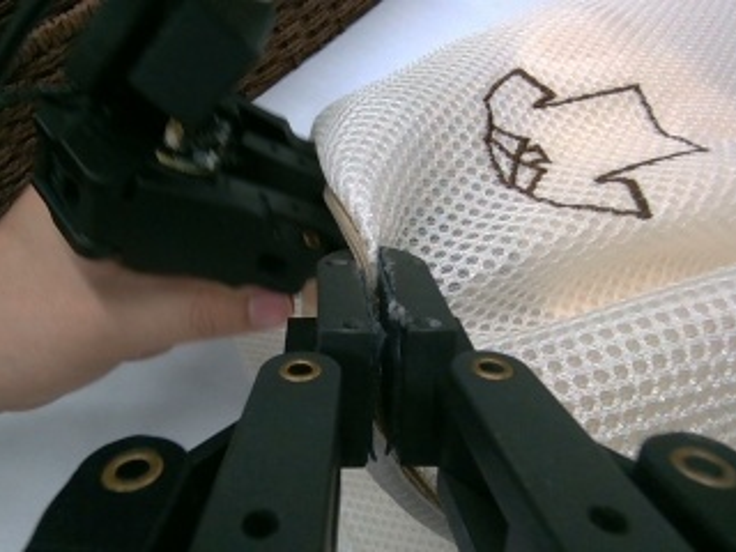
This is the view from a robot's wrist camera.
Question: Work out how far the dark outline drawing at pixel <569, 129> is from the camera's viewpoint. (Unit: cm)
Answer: 19.4 centimeters

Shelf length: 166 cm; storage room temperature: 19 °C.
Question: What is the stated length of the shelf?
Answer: 166 cm

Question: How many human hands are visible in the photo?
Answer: There is one human hand visible.

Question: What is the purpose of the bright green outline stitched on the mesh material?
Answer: The outline on the mesh is dark brown, not bright green.

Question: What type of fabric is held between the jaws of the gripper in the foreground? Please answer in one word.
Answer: Mesh

